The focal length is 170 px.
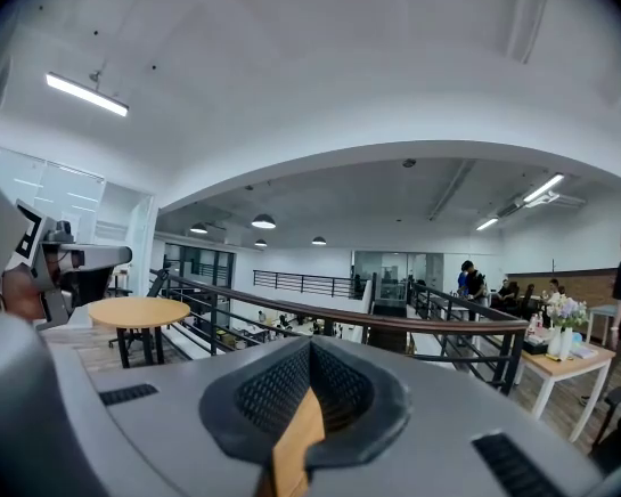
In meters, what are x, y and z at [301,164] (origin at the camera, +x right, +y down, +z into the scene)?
(-0.081, -0.736, 1.434)

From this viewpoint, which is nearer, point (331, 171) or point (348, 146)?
point (348, 146)

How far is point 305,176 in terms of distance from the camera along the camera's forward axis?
4.100 metres

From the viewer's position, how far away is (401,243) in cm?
550.8

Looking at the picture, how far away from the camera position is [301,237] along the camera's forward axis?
687.6cm

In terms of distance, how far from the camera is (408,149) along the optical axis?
1.063 meters

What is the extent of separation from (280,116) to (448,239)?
6.101 m

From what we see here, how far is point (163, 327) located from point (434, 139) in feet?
13.357

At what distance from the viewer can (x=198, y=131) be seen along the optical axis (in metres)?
2.502

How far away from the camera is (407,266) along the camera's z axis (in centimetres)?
553.4

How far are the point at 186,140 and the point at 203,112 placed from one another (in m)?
0.837

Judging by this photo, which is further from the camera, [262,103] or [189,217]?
[189,217]

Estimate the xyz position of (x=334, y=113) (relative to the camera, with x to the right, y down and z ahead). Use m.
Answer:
(0.207, -1.197, 1.300)

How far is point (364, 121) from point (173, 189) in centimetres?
312.6

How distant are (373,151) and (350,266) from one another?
5.177 m

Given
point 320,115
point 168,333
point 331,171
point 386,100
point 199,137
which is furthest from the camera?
point 331,171

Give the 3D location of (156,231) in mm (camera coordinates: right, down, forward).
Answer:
(-4963, -561, 4504)

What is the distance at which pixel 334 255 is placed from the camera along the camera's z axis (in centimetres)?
635.5

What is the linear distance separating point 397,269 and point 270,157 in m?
5.629

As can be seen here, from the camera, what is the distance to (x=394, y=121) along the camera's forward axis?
3.458 ft

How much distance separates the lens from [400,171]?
3481 millimetres

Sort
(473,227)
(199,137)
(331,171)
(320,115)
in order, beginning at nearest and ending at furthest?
(320,115) < (199,137) < (331,171) < (473,227)

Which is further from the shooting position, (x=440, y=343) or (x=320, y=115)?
(x=440, y=343)
